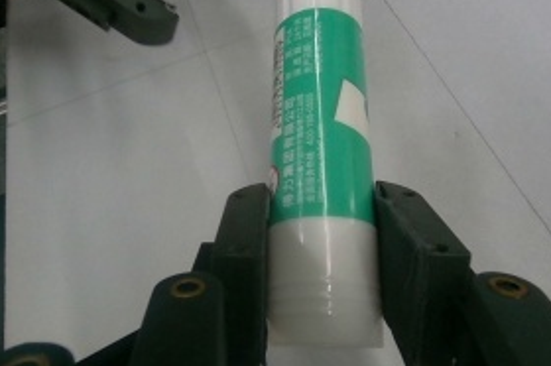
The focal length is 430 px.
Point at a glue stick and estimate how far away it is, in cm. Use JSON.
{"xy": [325, 307], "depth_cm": 7.2}
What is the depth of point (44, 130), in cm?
20.9
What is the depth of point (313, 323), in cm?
7.2
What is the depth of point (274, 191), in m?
0.086
